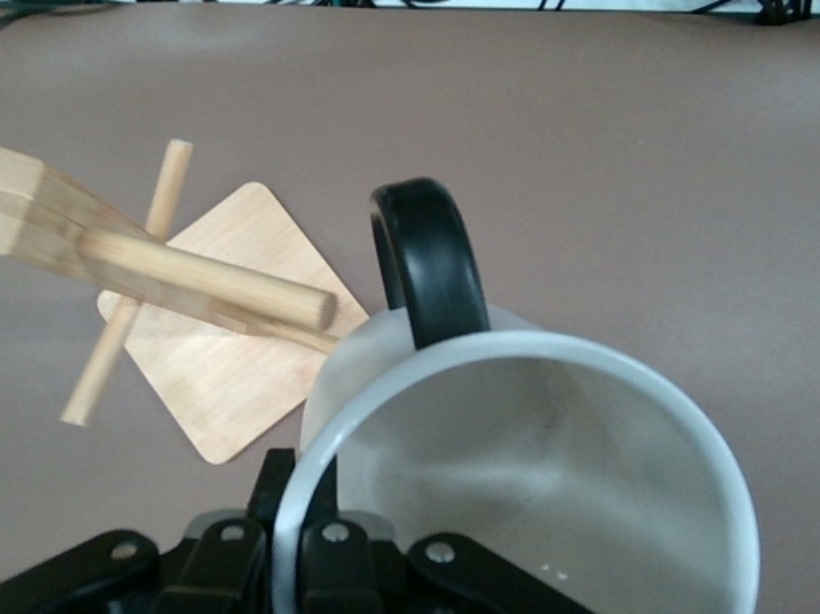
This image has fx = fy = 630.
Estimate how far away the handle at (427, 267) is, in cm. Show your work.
Physical size ~ 3.5 cm
Endpoints: (403, 182), (447, 338)
Apparent size = sqrt((447 - 403)**2 + (338 - 182)**2) = 162 px
Depth = focal length * physical size / apparent size = 630 * 3.5 / 162 = 13.6 cm
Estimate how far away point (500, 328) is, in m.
0.132
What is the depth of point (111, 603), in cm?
10.5
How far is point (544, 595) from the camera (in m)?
0.101
